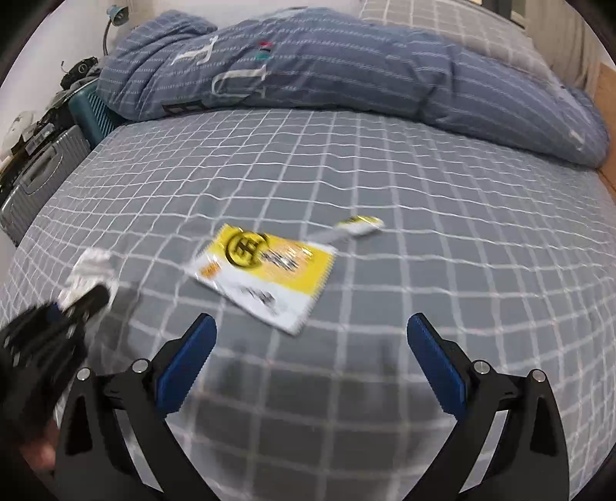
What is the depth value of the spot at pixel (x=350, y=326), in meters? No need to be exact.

About 0.17 meters

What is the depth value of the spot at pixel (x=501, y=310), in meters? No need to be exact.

About 0.17 meters

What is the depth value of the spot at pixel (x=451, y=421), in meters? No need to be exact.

About 0.12 meters

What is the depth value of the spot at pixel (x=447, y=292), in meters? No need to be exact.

About 0.19 meters

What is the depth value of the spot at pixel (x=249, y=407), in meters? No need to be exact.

About 0.13 meters

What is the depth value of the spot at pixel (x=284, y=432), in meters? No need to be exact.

About 0.12 meters

